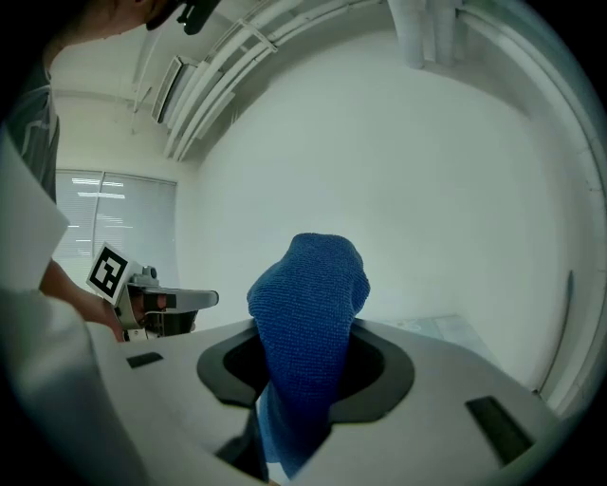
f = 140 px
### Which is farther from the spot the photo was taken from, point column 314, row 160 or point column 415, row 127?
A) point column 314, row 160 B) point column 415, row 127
A) point column 314, row 160

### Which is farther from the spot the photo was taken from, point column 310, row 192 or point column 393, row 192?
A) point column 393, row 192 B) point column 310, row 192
B) point column 310, row 192

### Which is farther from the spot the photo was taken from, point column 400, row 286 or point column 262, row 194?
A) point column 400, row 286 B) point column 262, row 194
B) point column 262, row 194

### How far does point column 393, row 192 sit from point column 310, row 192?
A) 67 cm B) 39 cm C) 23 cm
B) 39 cm

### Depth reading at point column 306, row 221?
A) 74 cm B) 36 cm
A) 74 cm

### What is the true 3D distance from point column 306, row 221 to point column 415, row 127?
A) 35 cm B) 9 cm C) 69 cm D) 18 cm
C) 69 cm

